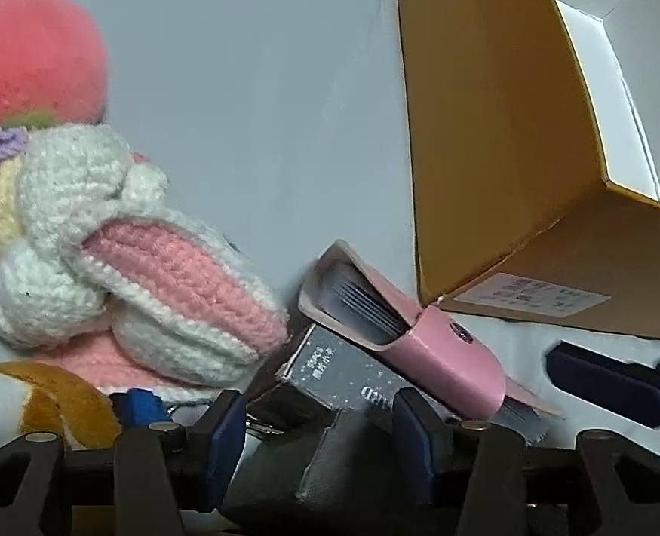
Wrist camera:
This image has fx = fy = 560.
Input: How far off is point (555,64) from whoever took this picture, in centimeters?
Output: I'd say 18.3 centimeters.
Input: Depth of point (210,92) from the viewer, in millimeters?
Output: Estimated at 259 millimeters.
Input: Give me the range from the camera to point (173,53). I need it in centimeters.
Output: Estimated at 25.9 centimeters.
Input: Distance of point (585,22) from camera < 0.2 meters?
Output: no
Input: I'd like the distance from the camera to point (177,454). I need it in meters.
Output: It's 0.099 meters away.
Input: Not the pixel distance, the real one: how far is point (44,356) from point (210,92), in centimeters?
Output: About 14.6 centimeters.
